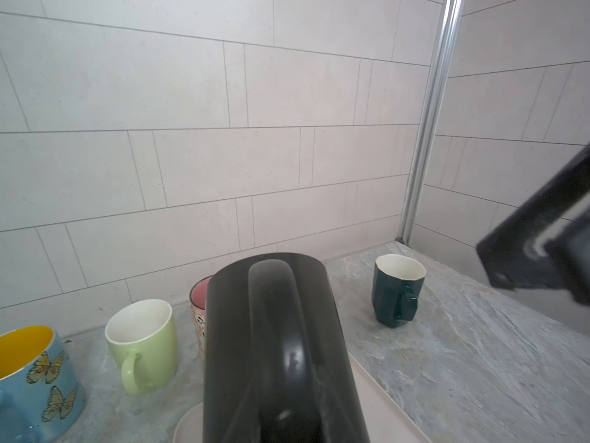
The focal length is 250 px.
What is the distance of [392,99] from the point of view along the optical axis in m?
0.669

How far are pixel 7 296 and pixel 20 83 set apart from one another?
32.0 cm

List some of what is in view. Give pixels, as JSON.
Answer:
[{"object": "mug", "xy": [202, 297]}]

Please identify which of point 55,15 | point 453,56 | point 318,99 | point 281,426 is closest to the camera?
point 281,426

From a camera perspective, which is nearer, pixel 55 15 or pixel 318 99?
pixel 55 15

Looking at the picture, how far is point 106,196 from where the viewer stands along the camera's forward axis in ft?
1.409

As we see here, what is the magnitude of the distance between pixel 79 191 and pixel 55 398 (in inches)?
11.37

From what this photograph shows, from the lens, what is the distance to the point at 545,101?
0.539 meters

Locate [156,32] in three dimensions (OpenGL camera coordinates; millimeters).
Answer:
(-219, 278, -401)

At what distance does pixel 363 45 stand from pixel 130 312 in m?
0.676

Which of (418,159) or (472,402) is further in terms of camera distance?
(418,159)

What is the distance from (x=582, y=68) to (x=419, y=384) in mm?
618

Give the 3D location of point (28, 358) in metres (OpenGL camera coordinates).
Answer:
(-0.349, -0.167, -0.304)

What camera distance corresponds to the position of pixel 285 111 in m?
0.543

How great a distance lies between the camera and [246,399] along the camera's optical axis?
0.216ft

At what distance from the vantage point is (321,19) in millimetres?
522

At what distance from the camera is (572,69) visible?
504mm

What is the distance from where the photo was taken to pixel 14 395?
243 millimetres
